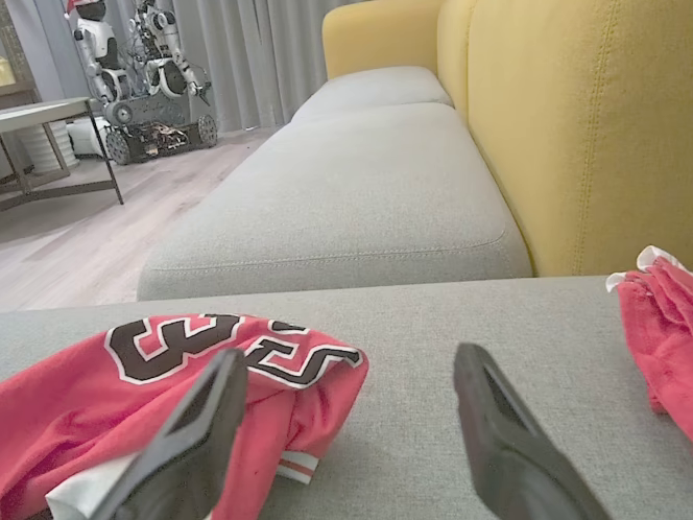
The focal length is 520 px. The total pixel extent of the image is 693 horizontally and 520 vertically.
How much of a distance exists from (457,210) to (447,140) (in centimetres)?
42.3

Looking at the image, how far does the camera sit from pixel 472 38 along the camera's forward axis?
1.452 metres

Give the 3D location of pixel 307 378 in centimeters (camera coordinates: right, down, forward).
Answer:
(-1.9, 5.8, 24.5)

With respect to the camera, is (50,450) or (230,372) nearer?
(230,372)

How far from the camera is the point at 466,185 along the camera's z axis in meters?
0.832

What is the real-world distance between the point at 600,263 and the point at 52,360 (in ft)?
1.859

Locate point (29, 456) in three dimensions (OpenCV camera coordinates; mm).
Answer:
(-160, 99, 245)

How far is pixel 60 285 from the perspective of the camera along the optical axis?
1.606m

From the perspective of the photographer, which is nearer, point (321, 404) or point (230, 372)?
point (230, 372)

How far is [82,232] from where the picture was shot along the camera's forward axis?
2.104 meters

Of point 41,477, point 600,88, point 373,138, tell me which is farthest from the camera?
point 373,138

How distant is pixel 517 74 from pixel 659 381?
0.667 m

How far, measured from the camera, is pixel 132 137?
3.294 meters

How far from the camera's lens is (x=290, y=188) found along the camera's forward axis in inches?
34.60

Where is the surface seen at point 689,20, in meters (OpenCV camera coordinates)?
(0.317, -0.221, 0.495)

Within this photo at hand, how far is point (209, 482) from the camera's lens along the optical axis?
0.260ft

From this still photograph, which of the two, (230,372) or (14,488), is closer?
(230,372)

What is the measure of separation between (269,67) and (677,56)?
11.740ft

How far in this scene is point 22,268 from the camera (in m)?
1.793

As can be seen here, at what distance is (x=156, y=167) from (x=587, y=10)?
287.0 centimetres

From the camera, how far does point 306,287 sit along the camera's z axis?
69.1 centimetres

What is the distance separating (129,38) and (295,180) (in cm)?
340.1

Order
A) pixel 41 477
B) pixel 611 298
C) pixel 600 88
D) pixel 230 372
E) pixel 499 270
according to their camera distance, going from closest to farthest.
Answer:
pixel 230 372 < pixel 41 477 < pixel 611 298 < pixel 600 88 < pixel 499 270
